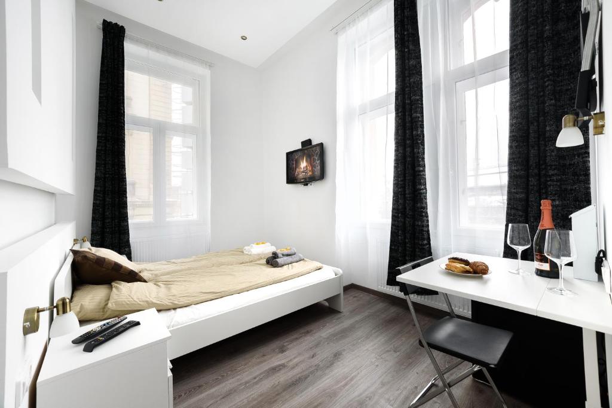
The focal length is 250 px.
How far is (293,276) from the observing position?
2270 mm

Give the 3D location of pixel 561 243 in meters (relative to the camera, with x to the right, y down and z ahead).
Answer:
(0.99, 0.15, 0.98)

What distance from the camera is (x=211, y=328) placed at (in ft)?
5.45

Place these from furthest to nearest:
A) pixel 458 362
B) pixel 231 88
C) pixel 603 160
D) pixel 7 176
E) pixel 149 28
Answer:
pixel 231 88 > pixel 149 28 > pixel 458 362 > pixel 603 160 > pixel 7 176

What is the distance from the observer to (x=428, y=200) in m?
2.38

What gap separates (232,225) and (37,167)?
10.7ft

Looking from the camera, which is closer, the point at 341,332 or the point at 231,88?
the point at 341,332

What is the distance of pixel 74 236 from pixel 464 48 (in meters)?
4.14

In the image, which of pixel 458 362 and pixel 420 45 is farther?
pixel 420 45

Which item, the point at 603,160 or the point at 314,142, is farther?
the point at 314,142

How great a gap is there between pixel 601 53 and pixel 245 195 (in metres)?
3.99

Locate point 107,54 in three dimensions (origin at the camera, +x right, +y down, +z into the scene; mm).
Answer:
(-2349, -1775, 2984)

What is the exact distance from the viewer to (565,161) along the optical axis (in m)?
1.60

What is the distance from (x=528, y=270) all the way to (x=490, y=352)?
52cm

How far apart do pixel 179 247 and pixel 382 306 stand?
9.04 feet

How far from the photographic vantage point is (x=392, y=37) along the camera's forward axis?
104 inches

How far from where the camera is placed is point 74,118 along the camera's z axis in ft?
8.30

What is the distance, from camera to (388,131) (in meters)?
2.66

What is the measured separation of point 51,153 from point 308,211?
2802 millimetres

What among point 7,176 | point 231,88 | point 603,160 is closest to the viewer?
point 7,176

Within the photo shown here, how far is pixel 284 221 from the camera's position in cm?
412

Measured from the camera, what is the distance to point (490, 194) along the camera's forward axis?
202 cm

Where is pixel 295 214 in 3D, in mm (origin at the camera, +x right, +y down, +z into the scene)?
(-163, 163, 3922)
